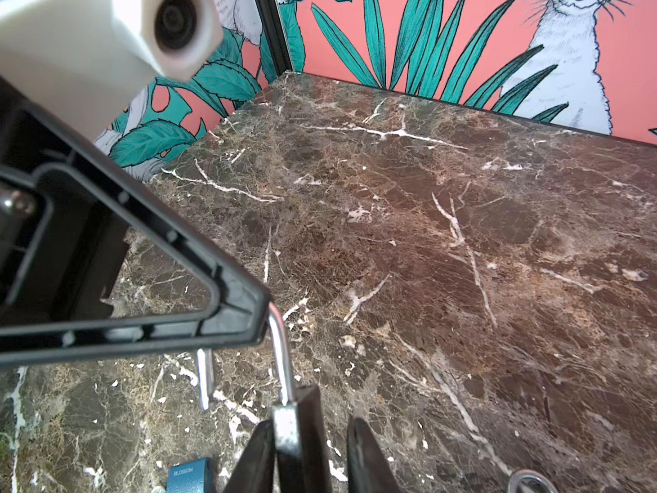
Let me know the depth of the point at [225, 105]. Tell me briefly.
From the lens, the point at [225, 105] is about 67.7 cm away.
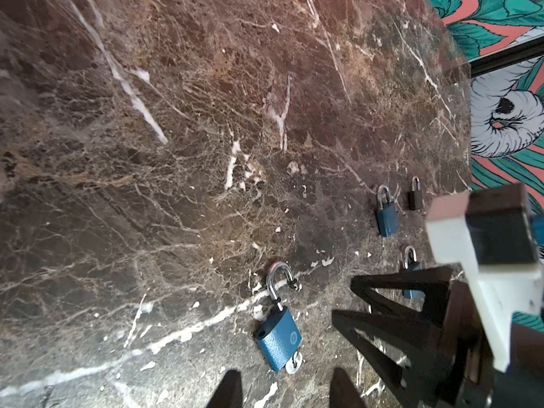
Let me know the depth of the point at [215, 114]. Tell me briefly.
From the lens, the point at [215, 114] is about 23.2 cm away.
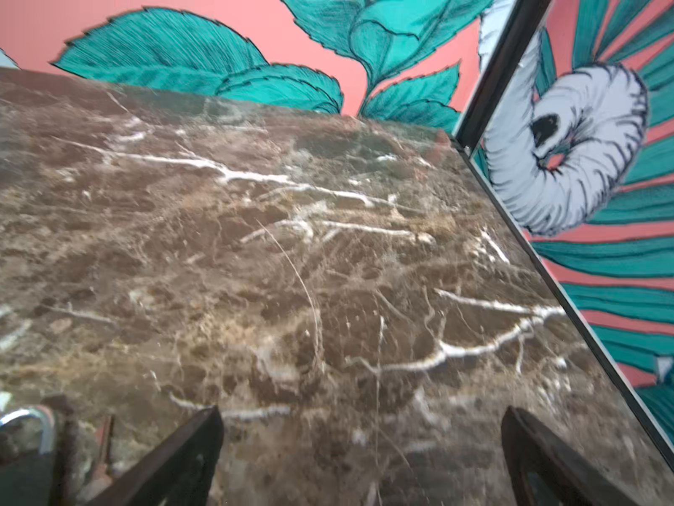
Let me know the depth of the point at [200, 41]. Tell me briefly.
From the lens, the point at [200, 41] is about 35.9 cm away.
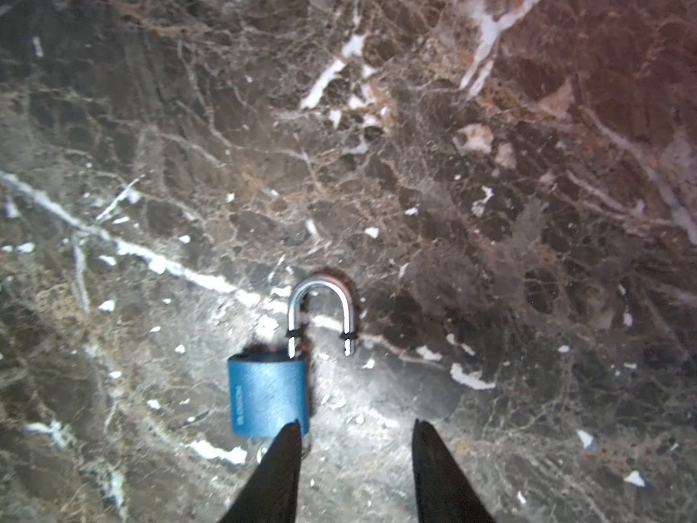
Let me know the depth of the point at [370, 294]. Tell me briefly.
From the lens, the point at [370, 294] is about 14.0 cm away.
